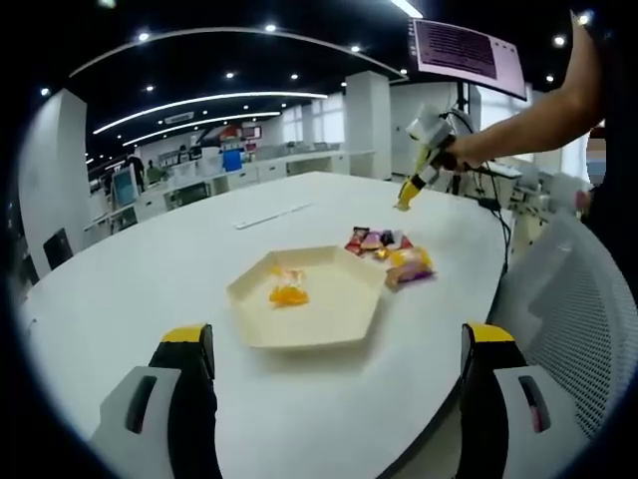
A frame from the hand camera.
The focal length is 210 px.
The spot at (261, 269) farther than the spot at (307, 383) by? Roughly 15cm farther from the camera.
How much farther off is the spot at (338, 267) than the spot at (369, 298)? 7cm farther.
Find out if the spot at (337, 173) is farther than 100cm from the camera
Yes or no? yes
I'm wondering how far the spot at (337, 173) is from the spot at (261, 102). About 431cm, straight-line.
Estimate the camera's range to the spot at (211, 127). Roughly 534cm.
